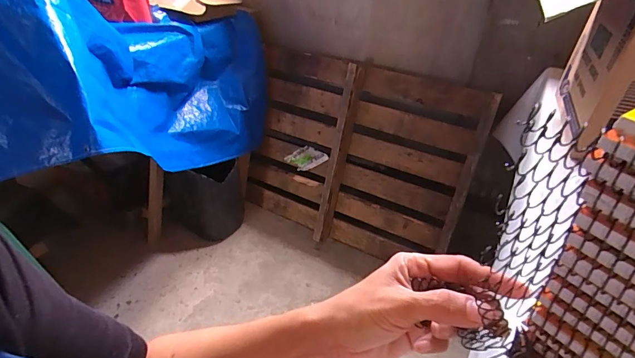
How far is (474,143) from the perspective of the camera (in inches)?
46.73

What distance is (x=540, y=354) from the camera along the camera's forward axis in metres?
0.208

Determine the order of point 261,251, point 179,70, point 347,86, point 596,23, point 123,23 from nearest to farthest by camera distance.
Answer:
point 596,23
point 123,23
point 179,70
point 347,86
point 261,251

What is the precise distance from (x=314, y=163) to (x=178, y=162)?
1.847 feet

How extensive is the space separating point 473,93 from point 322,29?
651 millimetres

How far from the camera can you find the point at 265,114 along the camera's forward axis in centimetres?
164.4

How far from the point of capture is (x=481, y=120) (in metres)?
1.157

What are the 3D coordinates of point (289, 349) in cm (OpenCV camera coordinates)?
(-2.1, 12.5, 26.5)

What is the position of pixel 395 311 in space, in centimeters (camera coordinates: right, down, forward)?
(4.9, 8.3, 22.5)

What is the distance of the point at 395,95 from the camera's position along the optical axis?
4.366ft

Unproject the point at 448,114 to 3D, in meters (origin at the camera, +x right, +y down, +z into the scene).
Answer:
(0.445, -0.221, 1.226)

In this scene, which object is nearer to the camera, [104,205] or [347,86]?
[347,86]

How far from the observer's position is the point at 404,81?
4.236 ft

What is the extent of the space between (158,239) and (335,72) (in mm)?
998

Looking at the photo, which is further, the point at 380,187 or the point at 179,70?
the point at 380,187

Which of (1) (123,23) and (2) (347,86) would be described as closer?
(1) (123,23)

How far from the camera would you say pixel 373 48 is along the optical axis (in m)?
1.355

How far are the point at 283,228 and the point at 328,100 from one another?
60.4cm

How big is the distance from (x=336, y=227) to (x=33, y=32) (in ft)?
3.742

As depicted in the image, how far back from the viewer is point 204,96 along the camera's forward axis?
1335 millimetres

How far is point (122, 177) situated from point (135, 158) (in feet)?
0.351

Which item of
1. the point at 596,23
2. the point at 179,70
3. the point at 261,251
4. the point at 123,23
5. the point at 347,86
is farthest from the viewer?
the point at 261,251

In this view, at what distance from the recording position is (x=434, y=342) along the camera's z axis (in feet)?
0.768
